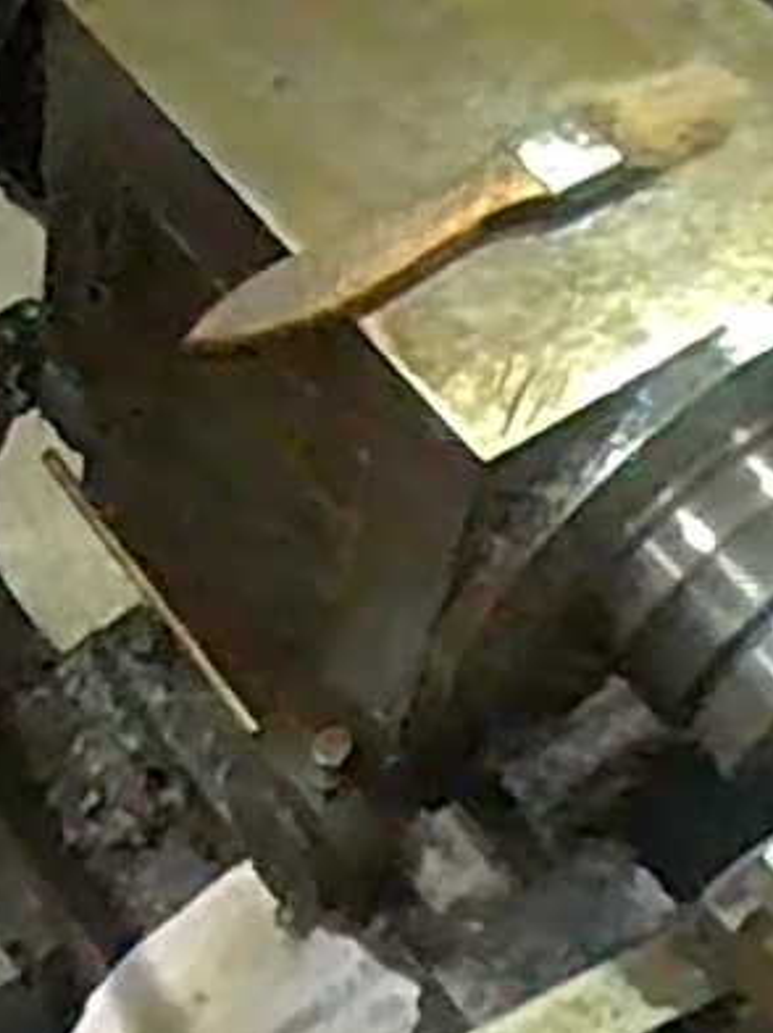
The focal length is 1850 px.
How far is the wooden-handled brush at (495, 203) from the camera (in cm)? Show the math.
Edge pixels: (193, 351), (738, 80)
True size parallel to the image plane ≈ 13.8 cm
Apparent size = √((738 − 193)² + (351 − 80)²) = 609 px
Distance = focal length × true size ÷ apparent size = 1850 × 13.8 ÷ 609 = 41.9 cm
